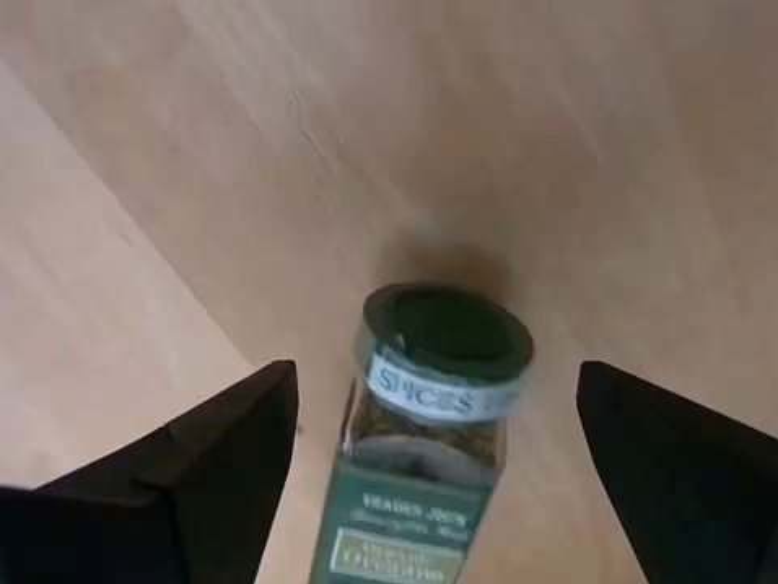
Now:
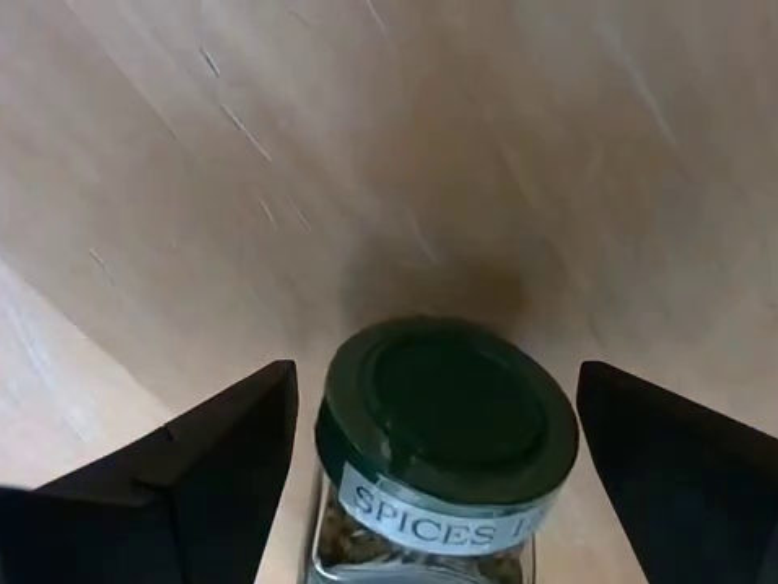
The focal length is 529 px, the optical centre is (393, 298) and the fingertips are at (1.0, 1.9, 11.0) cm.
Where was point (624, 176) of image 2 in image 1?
[570, 187]
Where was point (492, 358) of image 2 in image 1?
[476, 309]
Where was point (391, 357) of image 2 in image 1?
[405, 300]
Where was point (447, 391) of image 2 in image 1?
[443, 324]
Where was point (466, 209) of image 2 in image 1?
[463, 207]
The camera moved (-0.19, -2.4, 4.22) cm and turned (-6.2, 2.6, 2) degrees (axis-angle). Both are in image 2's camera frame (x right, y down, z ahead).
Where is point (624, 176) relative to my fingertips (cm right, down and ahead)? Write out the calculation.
In image 1: (570, 187)
Lens distortion: small
With the camera's turn undone = (570, 187) rotated by (6.2, -2.6, -2) degrees = (543, 122)
Shift in x = 543 - 624 = -81 px
Pixels from centre = 543 - 393 = 150 px
Depth = (focal length · move right - pixels from centre · move ahead) / shift = (529 · (-0.19) - 150 · 4.22) / (-81) = (-100.51 - 633) / (-81) = -733.51 / (-81) = 9.1 cm
Right of the camera = (x - centre x) · depth / focal length = (624 - 393) · 9.1 / 529 = 4.0 cm
Down from the camera = (y - centre y) · depth / focal length = (176 - 298) · 9.1 / 529 = -2.1 cm
From the fingertips = (right, down, depth) - fingertips = (4.0, -2.1, 9.1) - (1.0, 1.9, 11.0) = (3.0, -4.0, -1.9) cm
Would closing now pinch that exact spot? no
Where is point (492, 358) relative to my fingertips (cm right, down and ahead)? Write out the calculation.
In image 1: (476, 309)
Lens distortion: small
With the camera's turn undone = (476, 309) rotated by (6.2, -2.6, -2) degrees = (451, 249)
Shift in y = 249 - 358 = -109 px
Pixels from centre = 249 - 298 = -49 px
Depth = (focal length · move down - pixels from centre · move ahead) / shift = (529 · (-2.4) - (-49) · 4.22) / (-109) = (-1269.6 - (-206.78)) / (-109) = -1062.82 / (-109) = 9.8 cm
Right of the camera = (x - centre x) · depth / focal length = (492 - 393) · 9.8 / 529 = 1.8 cm
Down from the camera = (y - centre y) · depth / focal length = (358 - 298) · 9.8 / 529 = 1.1 cm
From the fingertips = (right, down, depth) - fingertips = (1.8, 1.1, 9.8) - (1.0, 1.9, 11.0) = (0.8, -0.8, -1.2) cm
Would closing now pinch that exact spot? maybe
